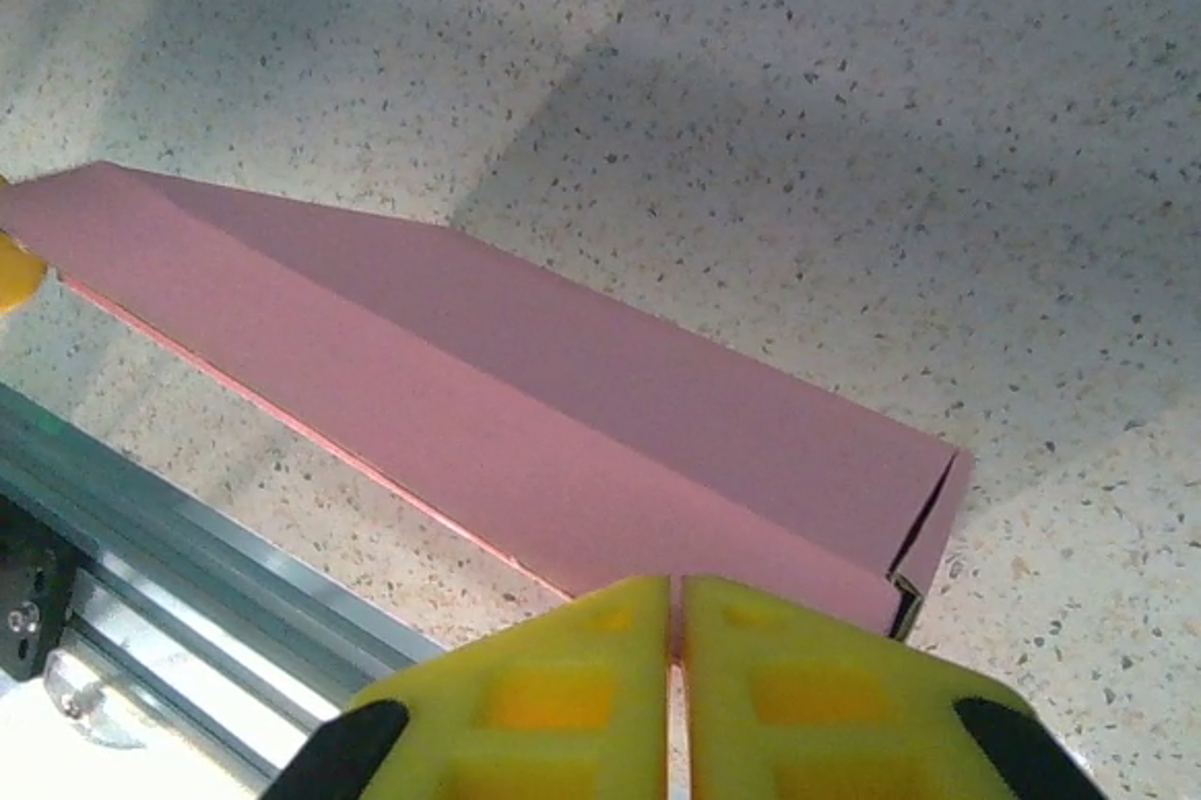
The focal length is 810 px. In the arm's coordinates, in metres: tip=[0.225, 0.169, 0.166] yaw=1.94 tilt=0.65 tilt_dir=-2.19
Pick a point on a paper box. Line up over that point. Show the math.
Paper box: at (477, 392)
Spot straight below the gripper: (712, 588)
Offset right in the image ≈ -0.042 m
Offset up in the image ≈ 0.025 m
Image right, in the arm's axes = (cos(yaw), sin(yaw)) = (cos(1.94), sin(1.94)) = (-0.361, 0.933)
Image up, in the arm's axes = (-sin(yaw), cos(yaw)) = (-0.933, -0.361)
Move = offset right * image right + offset up * image up = -0.042 * (-0.361, 0.933) + 0.025 * (-0.933, -0.361) = (-0.008, -0.048) m
New position = tip + move = (0.225, 0.169) + (-0.008, -0.048) = (0.217, 0.121) m
Length of the move = sqrt((-0.008)^2 + (-0.048)^2) = 0.049 m
Lined up to begin with (within 0.02 m)? 0.049 >= 0.02, so no
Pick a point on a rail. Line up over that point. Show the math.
Rail: at (168, 557)
Spot straight below the gripper: (712, 588)
Offset right in the image ≈ -0.318 m
Offset up in the image ≈ -0.053 m, ignoring height (the point only appears above the landing spot because of the viewpoint)
Image right, in the arm's axes = (cos(yaw), sin(yaw)) = (cos(1.94), sin(1.94)) = (-0.361, 0.933)
Image up, in the arm's axes = (-sin(yaw), cos(yaw)) = (-0.933, -0.361)
Move = offset right * image right + offset up * image up = -0.318 * (-0.361, 0.933) + (-0.053) * (-0.933, -0.361) = (0.164, -0.278) m
New position = tip + move = (0.225, 0.169) + (0.164, -0.278) = (0.389, -0.109) m
Length of the move = sqrt(0.164^2 + (-0.278)^2) = 0.323 m
Lined up to begin with (within 0.02 m)? 0.323 >= 0.02, so no
